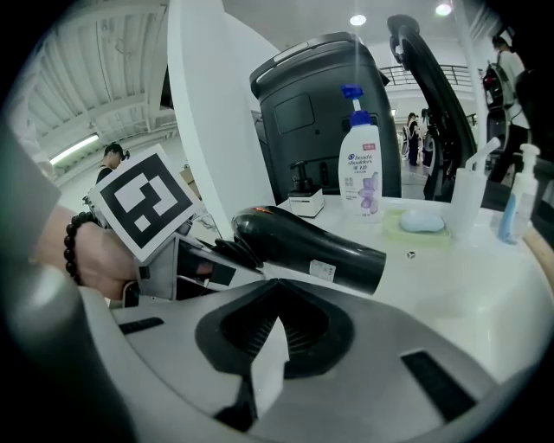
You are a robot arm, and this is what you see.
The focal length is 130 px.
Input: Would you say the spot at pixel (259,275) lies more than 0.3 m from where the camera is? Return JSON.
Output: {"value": false}
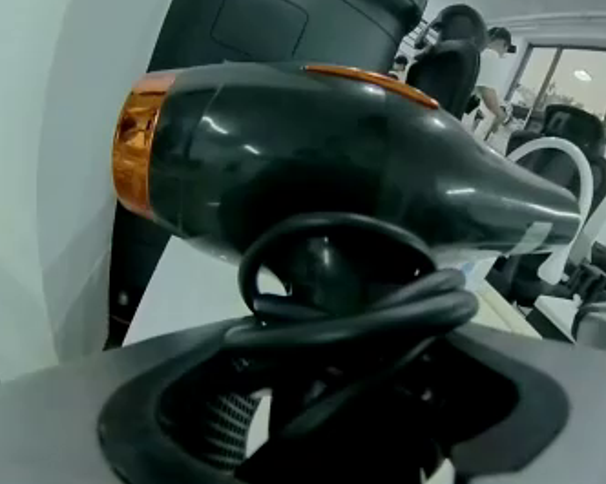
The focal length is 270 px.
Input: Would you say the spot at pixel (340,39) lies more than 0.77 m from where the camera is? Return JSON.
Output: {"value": false}
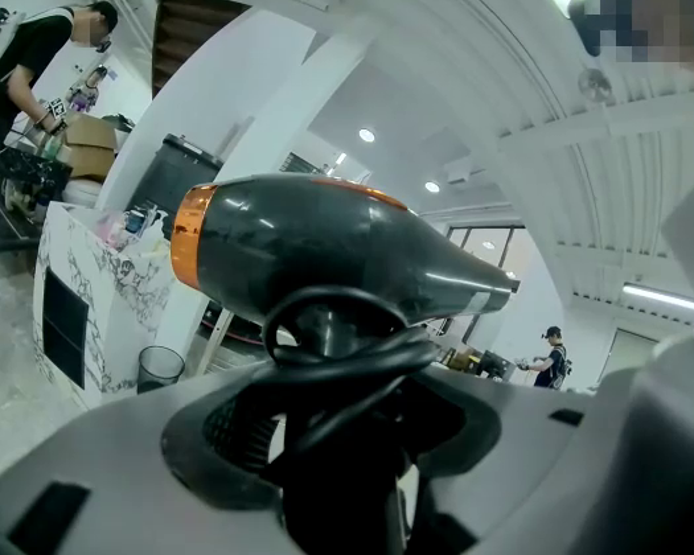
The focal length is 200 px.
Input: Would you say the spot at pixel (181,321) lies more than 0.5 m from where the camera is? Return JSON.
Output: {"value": true}
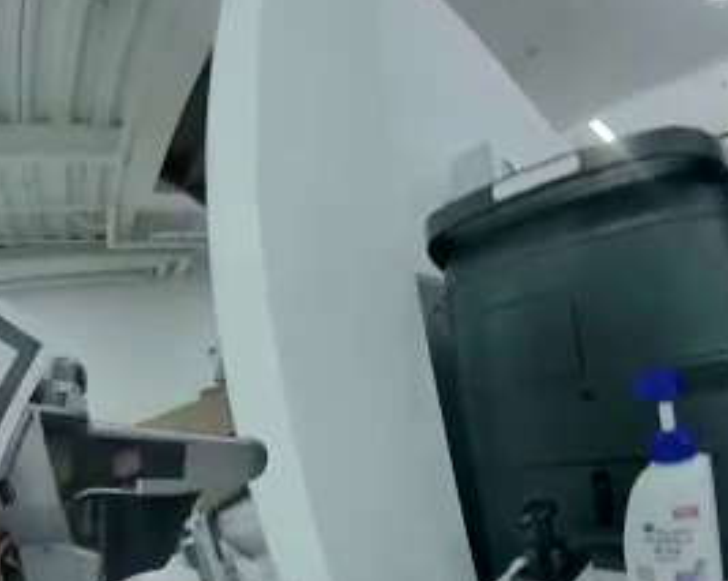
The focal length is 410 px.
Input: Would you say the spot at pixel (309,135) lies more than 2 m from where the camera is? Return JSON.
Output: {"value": false}
